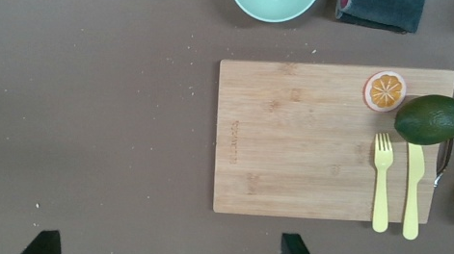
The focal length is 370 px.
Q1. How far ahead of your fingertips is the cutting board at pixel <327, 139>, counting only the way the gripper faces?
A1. 374 millimeters

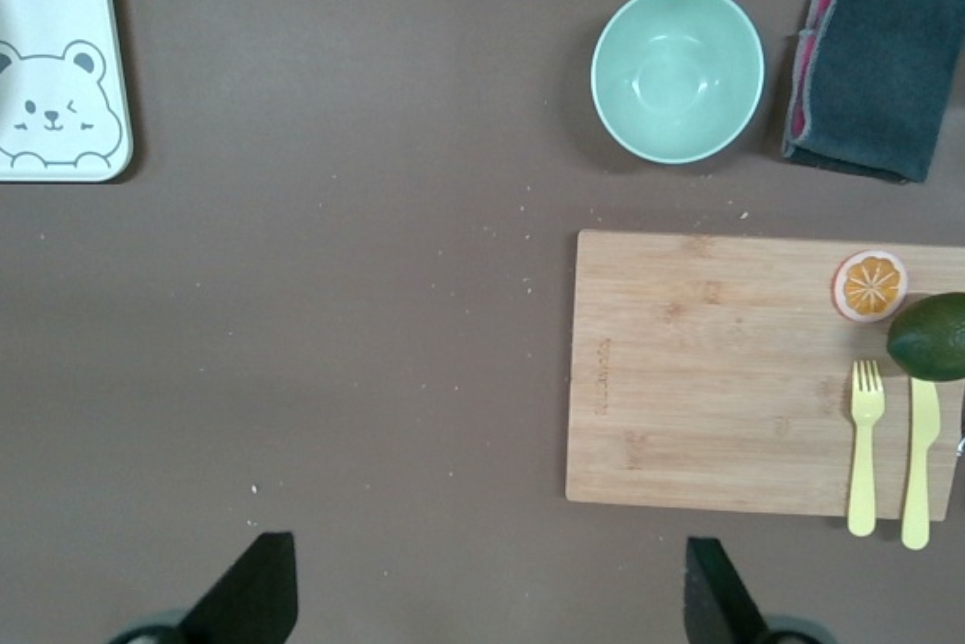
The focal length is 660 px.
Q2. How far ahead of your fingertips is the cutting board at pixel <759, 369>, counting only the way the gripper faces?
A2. 375 millimeters

